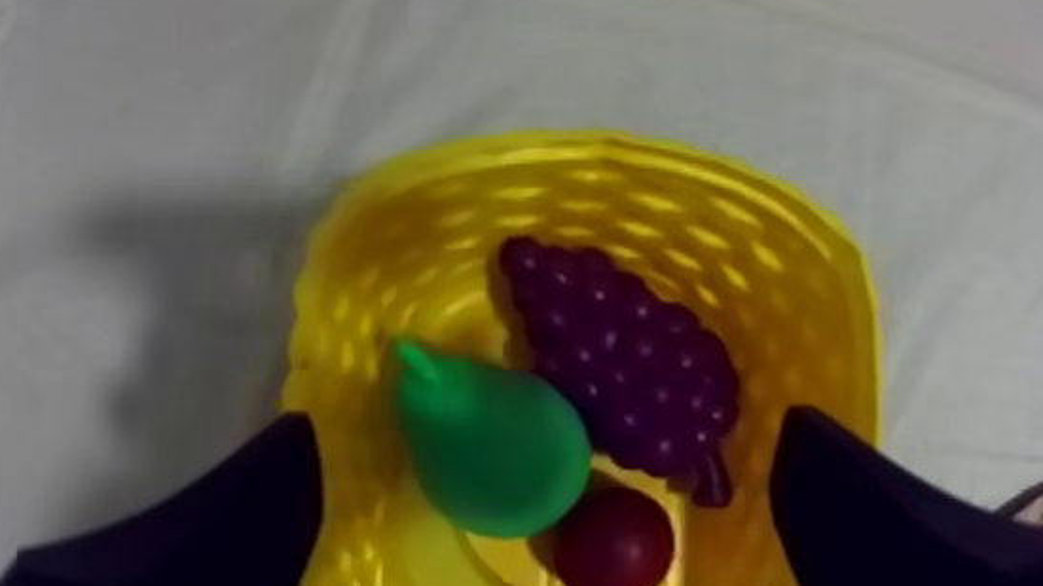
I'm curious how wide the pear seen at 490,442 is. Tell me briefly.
I'd estimate 7.4 cm.
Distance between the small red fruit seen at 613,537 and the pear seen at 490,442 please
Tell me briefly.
It comes to 5.9 cm.
